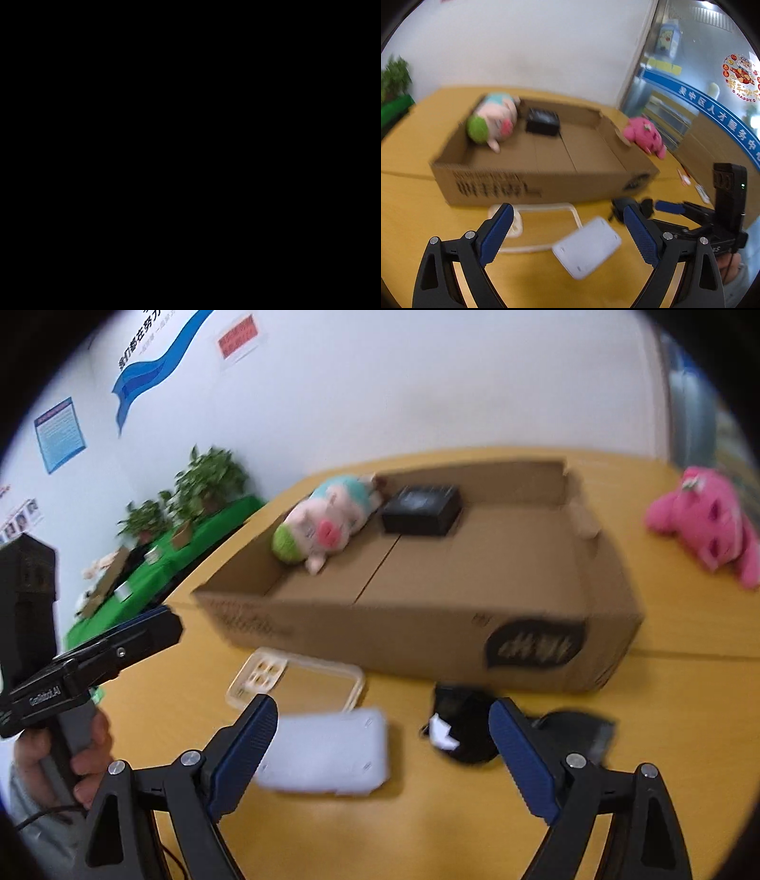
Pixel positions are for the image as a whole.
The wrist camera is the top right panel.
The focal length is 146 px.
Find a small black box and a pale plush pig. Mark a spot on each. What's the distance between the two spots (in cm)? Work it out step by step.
Small black box: pixel (543, 120), depth ≈ 39.5 cm
Pale plush pig: pixel (494, 123), depth ≈ 27.4 cm
Gap across the image ≈ 9.4 cm
Depth gap = 39.5 - 27.4 = 12.1 cm
Straight-line distance = √(gap across the image² + depth gap²) = √(9.4² + 12.1²) = 15.3 cm
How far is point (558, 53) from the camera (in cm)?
72.8
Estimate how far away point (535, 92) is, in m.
0.813
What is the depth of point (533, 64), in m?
0.739
